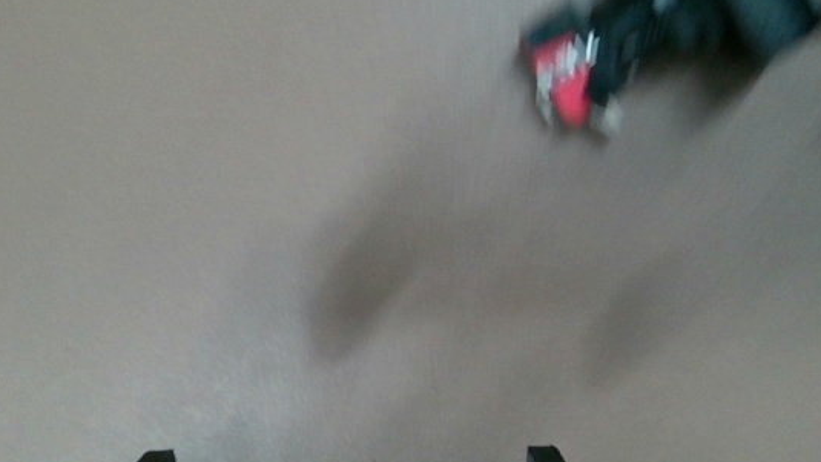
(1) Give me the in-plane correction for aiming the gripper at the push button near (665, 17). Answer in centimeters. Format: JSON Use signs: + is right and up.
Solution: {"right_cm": 7.6, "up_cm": 11.5}
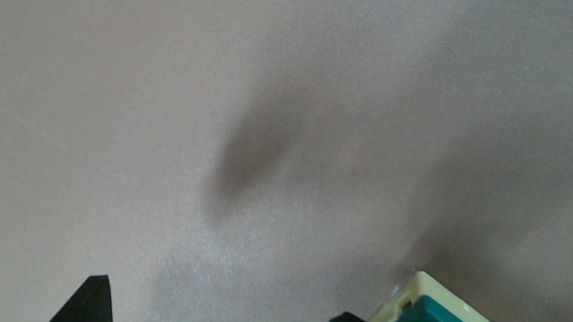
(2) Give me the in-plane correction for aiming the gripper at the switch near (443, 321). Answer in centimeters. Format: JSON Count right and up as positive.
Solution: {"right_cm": 7.4, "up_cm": -0.1}
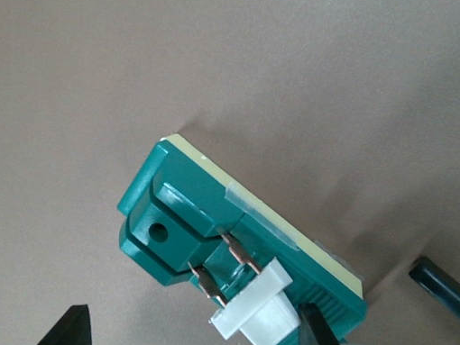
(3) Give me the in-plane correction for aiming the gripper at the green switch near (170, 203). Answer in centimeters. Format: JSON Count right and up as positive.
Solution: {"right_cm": -0.8, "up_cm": 5.4}
